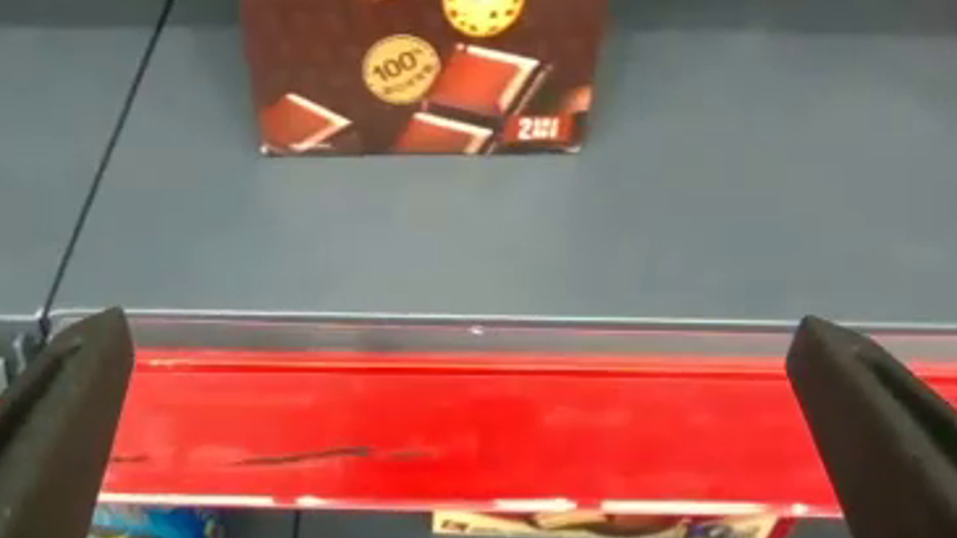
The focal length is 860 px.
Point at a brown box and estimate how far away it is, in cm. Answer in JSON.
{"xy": [423, 14], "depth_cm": 20.5}
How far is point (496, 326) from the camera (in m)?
0.196
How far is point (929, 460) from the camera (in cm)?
9.3
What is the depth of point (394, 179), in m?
0.230
